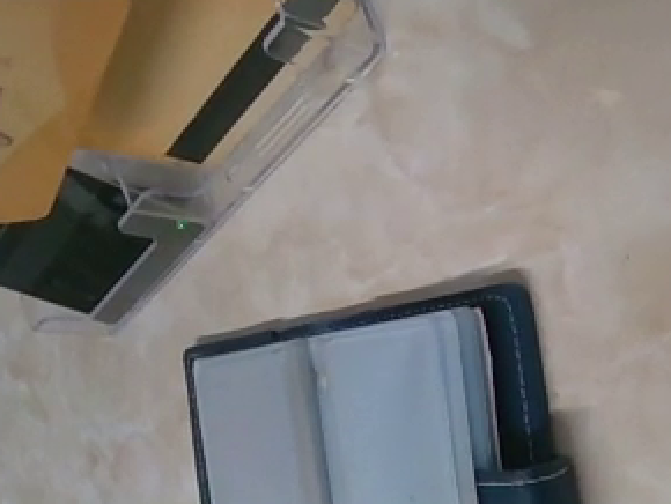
How far off is the spot at <54, 264> from pixel <598, 260>? (Unit: cm) Leave out the unit.
Answer:
21.8
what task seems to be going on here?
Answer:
not clear, nothing's being handled
What's the z-distance of the spot at <54, 264> from the camera? (Unit: cm) Leave out the unit.
Answer:
34.3
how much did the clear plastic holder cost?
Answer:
i can't tell its price from a photo.
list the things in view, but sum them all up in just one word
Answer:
stationery
